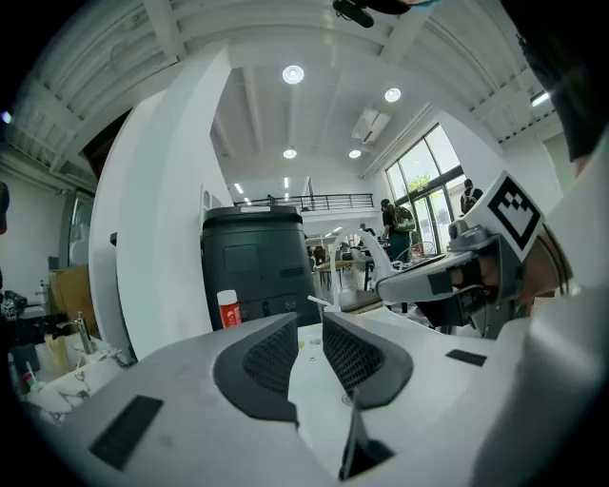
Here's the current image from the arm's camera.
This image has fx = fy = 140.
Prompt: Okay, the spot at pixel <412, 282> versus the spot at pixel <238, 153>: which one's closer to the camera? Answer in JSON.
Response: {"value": "spot at pixel <412, 282>"}

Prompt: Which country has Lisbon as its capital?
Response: Portugal

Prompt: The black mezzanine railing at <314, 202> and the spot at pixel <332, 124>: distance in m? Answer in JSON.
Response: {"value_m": 3.19}

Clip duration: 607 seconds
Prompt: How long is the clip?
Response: 607 seconds

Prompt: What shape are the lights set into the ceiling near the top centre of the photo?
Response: They are round.

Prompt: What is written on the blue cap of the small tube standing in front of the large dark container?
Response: The cap of that tube is white, not blue.

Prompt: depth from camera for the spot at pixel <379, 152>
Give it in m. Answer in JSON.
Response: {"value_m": 5.20}

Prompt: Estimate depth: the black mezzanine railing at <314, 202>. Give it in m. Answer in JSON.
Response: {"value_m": 6.08}

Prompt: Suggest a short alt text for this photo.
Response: Fisheye view past gripper jaws into a bright workshop

